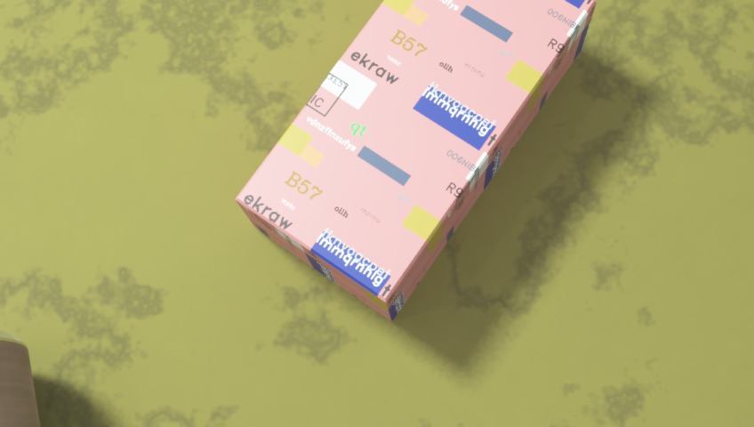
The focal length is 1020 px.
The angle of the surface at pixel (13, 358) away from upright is 9°.
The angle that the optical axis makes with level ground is 75°.
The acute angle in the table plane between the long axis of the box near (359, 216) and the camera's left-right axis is 55°.
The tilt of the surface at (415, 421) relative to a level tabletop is 0°.
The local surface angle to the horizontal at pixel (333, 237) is 0°.
